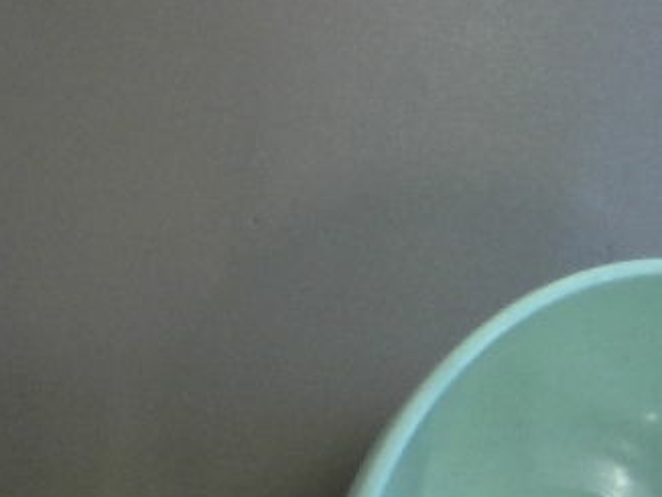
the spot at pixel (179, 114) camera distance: 21.1 centimeters
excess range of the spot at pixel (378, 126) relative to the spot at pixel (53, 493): 3.5 centimeters
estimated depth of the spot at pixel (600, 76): 24.4 centimeters
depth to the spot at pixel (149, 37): 21.3 centimeters
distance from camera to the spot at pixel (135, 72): 21.0 centimeters
